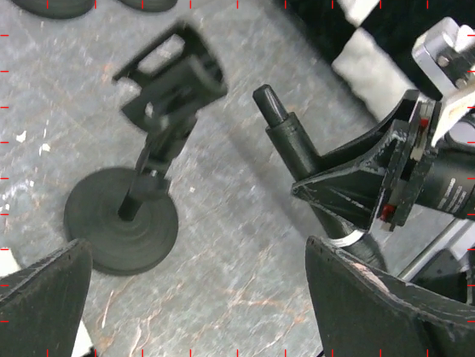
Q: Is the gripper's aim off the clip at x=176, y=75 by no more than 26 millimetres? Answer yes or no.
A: No
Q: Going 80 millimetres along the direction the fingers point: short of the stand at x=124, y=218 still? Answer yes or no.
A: Yes
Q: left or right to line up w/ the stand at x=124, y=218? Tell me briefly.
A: For alignment with the stand at x=124, y=218, the direction of travel is left.
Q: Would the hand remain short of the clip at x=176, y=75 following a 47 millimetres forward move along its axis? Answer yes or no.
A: Yes
